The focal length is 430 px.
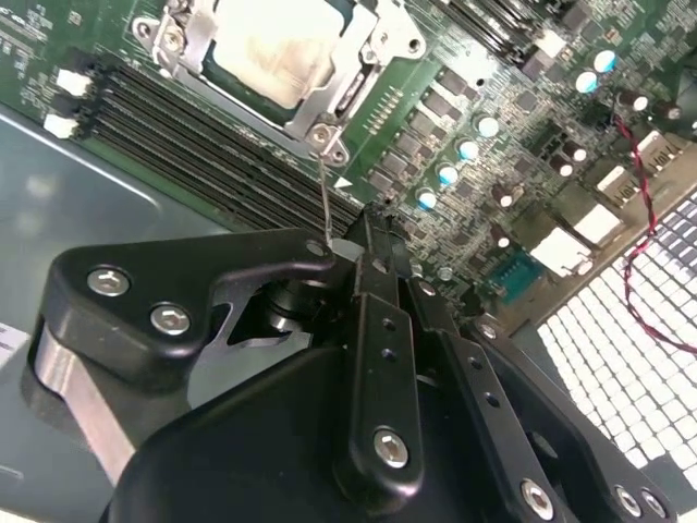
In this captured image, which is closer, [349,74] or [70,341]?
[70,341]

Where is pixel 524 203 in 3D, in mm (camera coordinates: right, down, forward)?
(86, -27, 208)

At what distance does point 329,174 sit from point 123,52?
100mm

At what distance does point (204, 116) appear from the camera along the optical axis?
18.9cm

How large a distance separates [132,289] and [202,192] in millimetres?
146

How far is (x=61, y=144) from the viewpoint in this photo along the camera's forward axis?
193mm

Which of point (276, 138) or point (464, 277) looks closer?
point (276, 138)

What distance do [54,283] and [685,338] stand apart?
0.176 m

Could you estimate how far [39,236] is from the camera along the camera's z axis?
0.676 ft

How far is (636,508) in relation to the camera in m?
0.076

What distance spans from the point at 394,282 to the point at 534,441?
50 mm

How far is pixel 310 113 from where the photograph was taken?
0.600 ft

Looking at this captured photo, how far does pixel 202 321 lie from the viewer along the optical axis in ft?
0.237

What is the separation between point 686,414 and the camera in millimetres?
131

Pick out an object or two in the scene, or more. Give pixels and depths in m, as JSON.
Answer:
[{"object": "thin locking lever", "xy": [326, 191], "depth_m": 0.205}, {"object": "cpu cover", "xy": [293, 108], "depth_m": 0.182}, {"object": "green board", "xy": [480, 64], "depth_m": 0.178}]

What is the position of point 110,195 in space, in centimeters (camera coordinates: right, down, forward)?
(-10.8, -2.9, 19.7)

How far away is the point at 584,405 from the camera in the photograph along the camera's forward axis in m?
0.162
